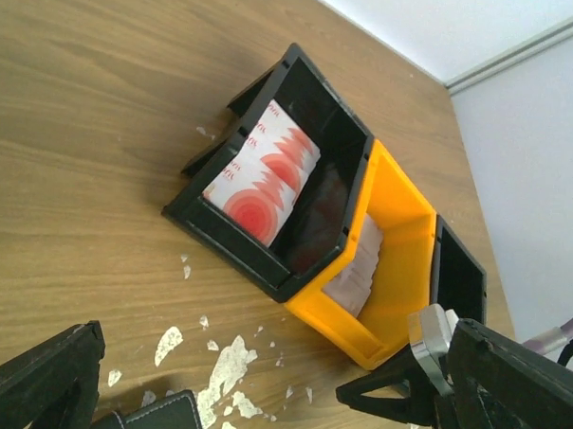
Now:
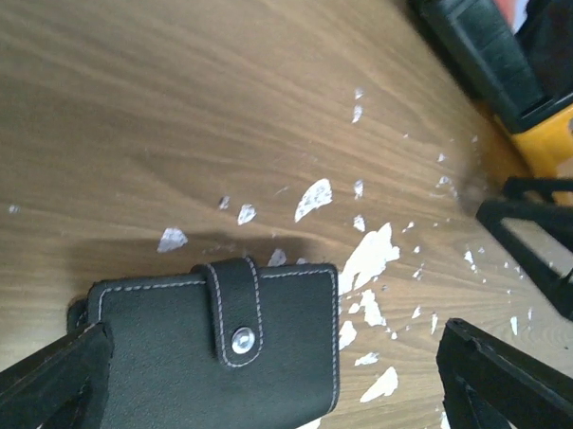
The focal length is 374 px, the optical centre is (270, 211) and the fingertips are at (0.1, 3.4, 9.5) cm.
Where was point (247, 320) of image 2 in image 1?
out of view
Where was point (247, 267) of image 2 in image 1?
[114, 420]
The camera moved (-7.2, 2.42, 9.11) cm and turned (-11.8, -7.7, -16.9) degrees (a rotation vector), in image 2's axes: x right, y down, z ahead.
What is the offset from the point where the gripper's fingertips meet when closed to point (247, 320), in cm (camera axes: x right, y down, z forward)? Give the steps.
In image 1: out of view, so can't triangulate
Depth by eye ≈ 13.8 cm
Right of the camera = (x - centre x) * depth / focal length = (247 - 270) * 13.8 / 374 = -0.8 cm
Down from the camera = (y - centre y) * depth / focal length = (320 - 211) * 13.8 / 374 = 4.0 cm
From the fingertips = (right, down, depth) - fingertips = (-0.8, 4.0, 13.8) - (0.1, 3.4, 9.5) = (-0.9, 0.6, 4.3) cm
Would the fingertips close on that exact spot? no
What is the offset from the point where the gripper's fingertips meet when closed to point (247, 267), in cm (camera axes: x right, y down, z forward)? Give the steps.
In image 1: (114, 420)
Lens distortion: small
Corrected for the turn = (114, 420) rotated by (11.8, 7.7, 16.9) degrees = (142, 282)
Shift in x = 142 - 247 = -105 px
Pixels from centre = 142 - 270 = -128 px
Depth = (focal length * move right - pixels from centre * move ahead) / shift = (374 * (-7.2) - (-128) * 9.11) / (-105) = (-2692.8 - (-1166.08)) / (-105) = -1526.72 / (-105) = 14.5 cm
Right of the camera = (x - centre x) * depth / focal length = (247 - 270) * 14.5 / 374 = -0.9 cm
Down from the camera = (y - centre y) * depth / focal length = (267 - 211) * 14.5 / 374 = 2.2 cm
From the fingertips = (right, down, depth) - fingertips = (-0.9, 2.2, 14.5) - (0.1, 3.4, 9.5) = (-1.0, -1.2, 5.0) cm
Would the fingertips close on that exact spot? no
